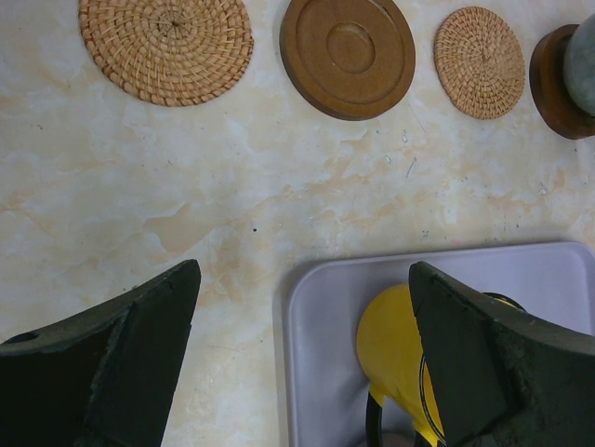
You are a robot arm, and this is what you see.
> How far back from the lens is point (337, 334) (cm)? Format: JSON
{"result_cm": 26.4}
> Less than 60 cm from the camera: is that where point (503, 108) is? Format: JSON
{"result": true}
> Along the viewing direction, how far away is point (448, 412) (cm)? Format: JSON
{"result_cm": 10.9}
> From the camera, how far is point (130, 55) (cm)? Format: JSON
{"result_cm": 22.8}
